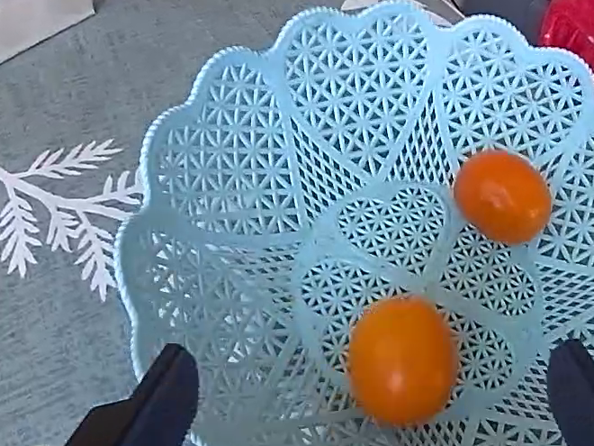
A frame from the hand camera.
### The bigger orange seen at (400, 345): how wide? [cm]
3.6 centimetres

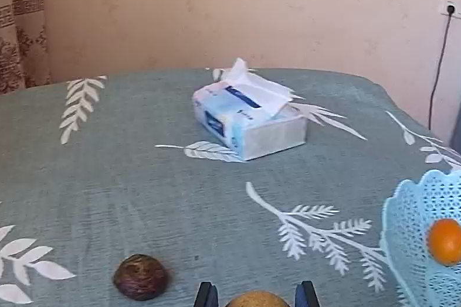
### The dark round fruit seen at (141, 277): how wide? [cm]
3.6 centimetres

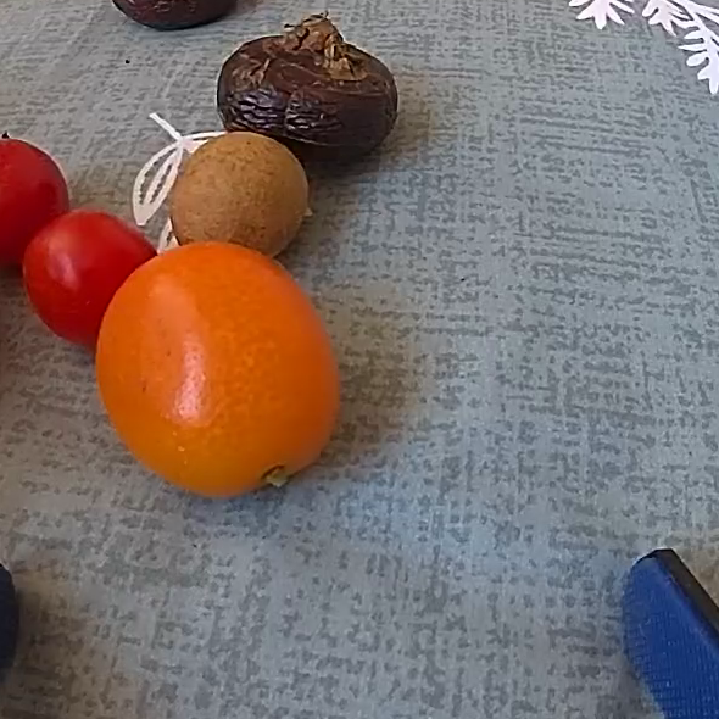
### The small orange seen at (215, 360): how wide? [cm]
3.5 centimetres

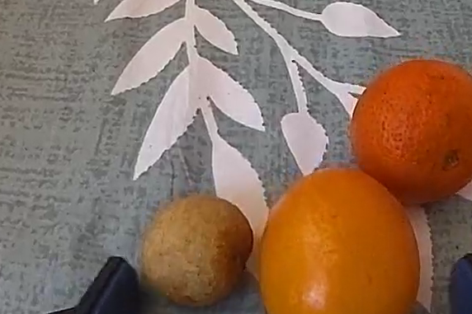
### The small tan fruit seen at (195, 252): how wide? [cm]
2.4 centimetres

